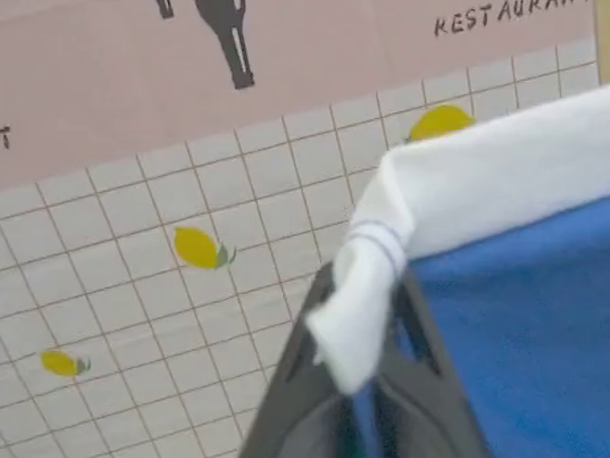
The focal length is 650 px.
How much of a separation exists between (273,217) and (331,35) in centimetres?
19.2

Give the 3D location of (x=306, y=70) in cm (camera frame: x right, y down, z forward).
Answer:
(0.1, -15.4, 62.9)

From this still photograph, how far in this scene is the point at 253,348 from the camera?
0.728 metres

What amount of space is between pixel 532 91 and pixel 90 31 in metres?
0.439

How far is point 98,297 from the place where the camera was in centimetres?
67.7

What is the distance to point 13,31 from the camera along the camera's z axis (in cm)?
57.7

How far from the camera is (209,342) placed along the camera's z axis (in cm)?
71.7

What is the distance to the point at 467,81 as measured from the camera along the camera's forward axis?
2.153 ft

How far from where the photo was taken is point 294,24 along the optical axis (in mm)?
612

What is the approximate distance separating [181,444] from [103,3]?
486 millimetres

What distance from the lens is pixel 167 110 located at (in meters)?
0.621

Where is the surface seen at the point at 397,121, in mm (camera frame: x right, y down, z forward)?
(95, -112, 660)

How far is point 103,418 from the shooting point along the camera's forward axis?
2.404 ft

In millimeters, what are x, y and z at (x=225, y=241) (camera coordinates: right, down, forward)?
(-82, 12, 677)

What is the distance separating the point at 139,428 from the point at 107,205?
0.268 m

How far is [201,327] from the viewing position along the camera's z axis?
70.9cm
